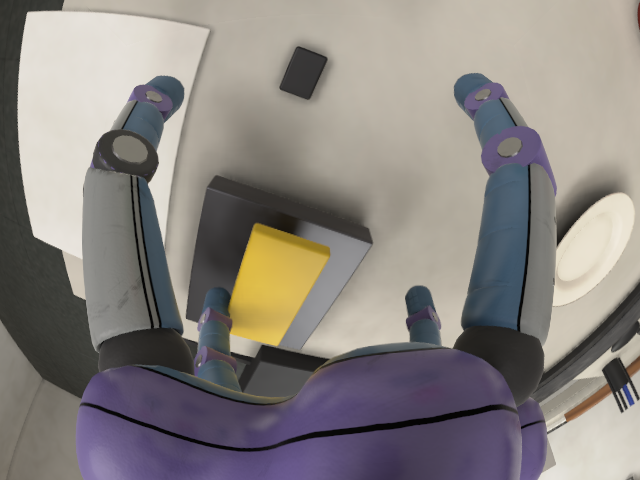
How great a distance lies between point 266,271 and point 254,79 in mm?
129

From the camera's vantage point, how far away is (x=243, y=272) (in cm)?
18.1

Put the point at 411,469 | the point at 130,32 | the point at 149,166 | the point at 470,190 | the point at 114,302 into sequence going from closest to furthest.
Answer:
the point at 411,469
the point at 114,302
the point at 149,166
the point at 130,32
the point at 470,190

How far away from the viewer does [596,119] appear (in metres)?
0.171

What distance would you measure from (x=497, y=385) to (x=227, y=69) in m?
0.208

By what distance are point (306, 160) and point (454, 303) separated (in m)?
0.239

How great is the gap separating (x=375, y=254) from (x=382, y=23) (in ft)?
0.629

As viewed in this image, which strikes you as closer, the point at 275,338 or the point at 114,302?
the point at 114,302

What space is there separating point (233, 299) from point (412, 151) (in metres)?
0.171

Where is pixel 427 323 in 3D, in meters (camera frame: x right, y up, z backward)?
(0.073, -0.057, -0.180)

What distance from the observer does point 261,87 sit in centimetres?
17.3

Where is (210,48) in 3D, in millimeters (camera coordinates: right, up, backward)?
(-73, 128, -153)

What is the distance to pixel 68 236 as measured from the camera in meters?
0.234

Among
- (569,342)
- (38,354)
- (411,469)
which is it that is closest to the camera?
(411,469)

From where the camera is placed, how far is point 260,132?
0.630 ft

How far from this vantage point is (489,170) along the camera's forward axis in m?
0.074

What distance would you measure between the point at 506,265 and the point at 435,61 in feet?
0.564

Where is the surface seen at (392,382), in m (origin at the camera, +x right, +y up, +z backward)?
(0.008, -0.016, -0.029)

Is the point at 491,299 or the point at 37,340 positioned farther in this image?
the point at 37,340

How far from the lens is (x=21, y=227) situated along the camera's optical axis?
1.088 meters

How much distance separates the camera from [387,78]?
170 millimetres

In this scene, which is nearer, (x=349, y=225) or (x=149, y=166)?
(x=149, y=166)

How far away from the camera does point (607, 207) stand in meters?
0.204
